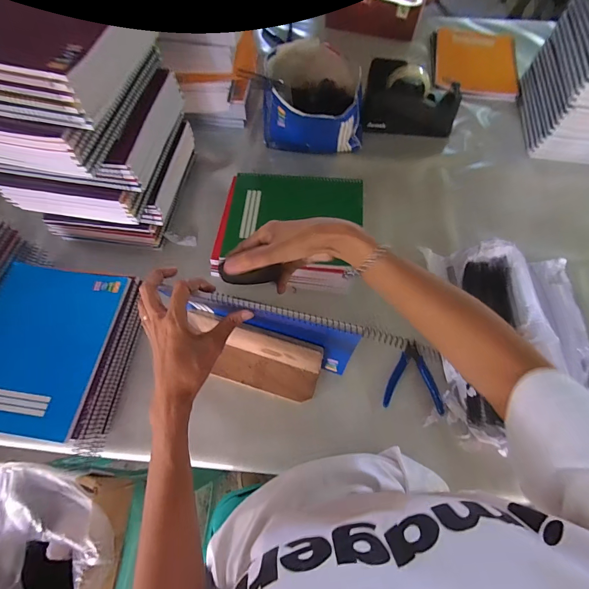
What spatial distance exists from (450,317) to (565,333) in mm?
363

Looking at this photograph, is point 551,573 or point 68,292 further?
point 68,292

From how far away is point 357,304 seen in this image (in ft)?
1.901

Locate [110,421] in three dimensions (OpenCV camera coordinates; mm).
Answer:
(-277, 191, 515)

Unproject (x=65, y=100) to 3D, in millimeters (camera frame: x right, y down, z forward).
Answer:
(-238, -202, 356)

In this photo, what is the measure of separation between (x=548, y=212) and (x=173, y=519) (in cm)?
73.9

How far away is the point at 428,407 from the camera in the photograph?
523 millimetres

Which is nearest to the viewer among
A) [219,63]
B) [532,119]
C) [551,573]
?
[551,573]

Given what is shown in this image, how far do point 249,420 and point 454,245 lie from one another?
47.6cm

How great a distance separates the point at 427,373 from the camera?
21.19 inches

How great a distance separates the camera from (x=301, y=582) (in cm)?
21.9

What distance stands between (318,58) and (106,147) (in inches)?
20.80

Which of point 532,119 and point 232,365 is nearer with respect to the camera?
point 232,365

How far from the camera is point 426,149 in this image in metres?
0.739

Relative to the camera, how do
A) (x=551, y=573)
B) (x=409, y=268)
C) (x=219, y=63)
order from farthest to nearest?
(x=219, y=63), (x=409, y=268), (x=551, y=573)

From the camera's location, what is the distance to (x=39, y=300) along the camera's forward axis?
1.830ft

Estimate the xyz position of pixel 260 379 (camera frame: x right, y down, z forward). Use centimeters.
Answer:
(-5.4, 13.4, 53.8)

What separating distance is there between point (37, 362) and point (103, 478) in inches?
10.33

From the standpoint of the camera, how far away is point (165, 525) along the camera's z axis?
317 millimetres

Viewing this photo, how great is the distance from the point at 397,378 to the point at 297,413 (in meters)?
0.167

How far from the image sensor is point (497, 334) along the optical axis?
0.310 m

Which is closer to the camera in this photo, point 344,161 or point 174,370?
point 174,370

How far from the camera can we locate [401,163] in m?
0.716
